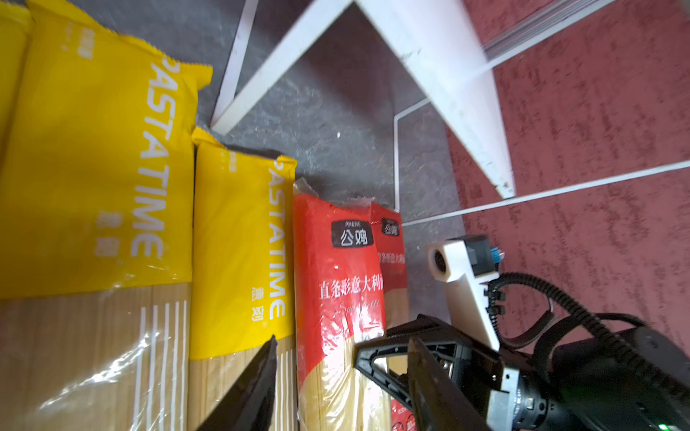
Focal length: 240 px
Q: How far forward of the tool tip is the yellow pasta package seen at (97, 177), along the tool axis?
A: 6.0 centimeters
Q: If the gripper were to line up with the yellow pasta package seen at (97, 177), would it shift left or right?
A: left
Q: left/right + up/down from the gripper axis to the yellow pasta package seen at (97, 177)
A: left: 13.0 centimeters, then up: 4.7 centimeters
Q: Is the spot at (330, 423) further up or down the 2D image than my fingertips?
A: down
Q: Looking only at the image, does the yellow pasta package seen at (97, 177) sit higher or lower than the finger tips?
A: higher
